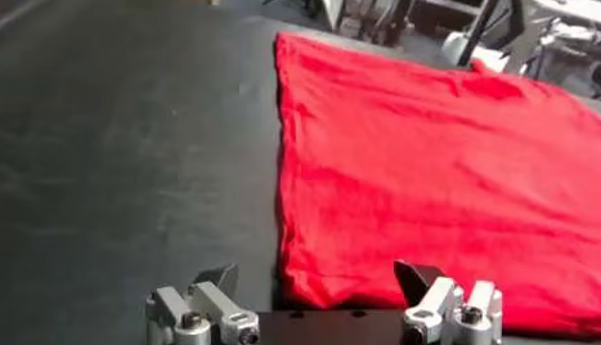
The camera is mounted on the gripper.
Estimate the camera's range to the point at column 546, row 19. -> Depth: 162.5 centimeters.
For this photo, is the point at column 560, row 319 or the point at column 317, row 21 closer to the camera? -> The nearer one is the point at column 560, row 319.
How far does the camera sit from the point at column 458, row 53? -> About 287.0 centimeters from the camera.
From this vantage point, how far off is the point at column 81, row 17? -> I'd estimate 46.4 centimeters.
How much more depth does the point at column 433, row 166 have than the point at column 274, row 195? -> Looks like 8.8 centimeters.
